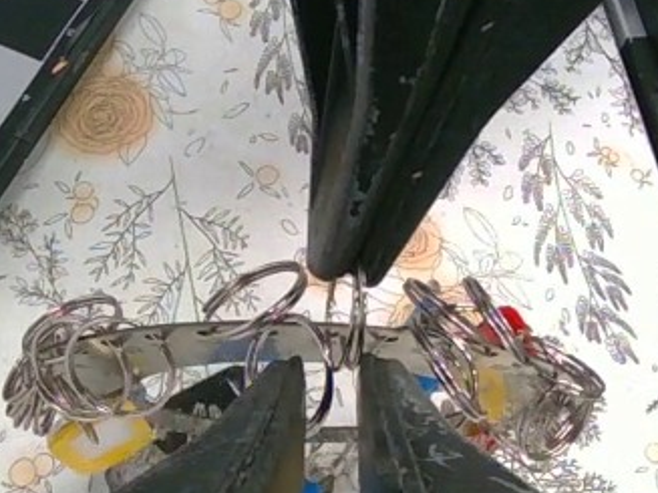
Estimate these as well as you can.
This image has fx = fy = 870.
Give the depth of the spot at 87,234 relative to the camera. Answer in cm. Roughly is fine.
That's 35 centimetres.

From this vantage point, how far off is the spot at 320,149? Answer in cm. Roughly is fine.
The depth is 15 centimetres.

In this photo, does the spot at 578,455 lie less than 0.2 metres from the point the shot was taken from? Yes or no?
no

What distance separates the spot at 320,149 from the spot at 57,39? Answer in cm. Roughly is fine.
It comes to 26 centimetres.

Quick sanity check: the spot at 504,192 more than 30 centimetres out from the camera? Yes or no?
yes

